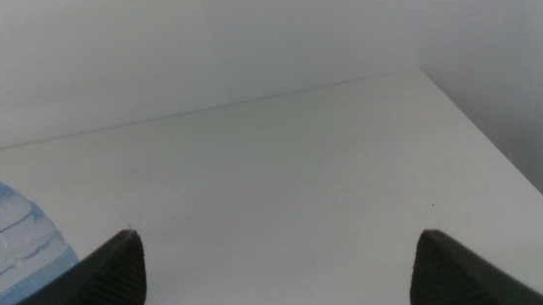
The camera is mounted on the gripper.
Is the spot at <182, 264> less than 6 inches away from where the picture was taken? nope
Please tell me the depth of the spot at <324, 253> as seen from the camera. Report lengths in inches. Reply in plain English. The spot at <324, 253> appears at a camera distance of 13.8 inches.
I'd like to know the distance between the spot at <442, 180> and the spot at <365, 293>. Report lengths in inches. Reply in plain English. From the spot at <442, 180> to the spot at <365, 293> it is 5.9 inches.
If you measured straight from the spot at <449, 140> to the spot at <182, 264> with a ruler, what would you get, in inches? Reply in plain English. The direct distance between the spot at <449, 140> and the spot at <182, 264> works out to 11.6 inches.
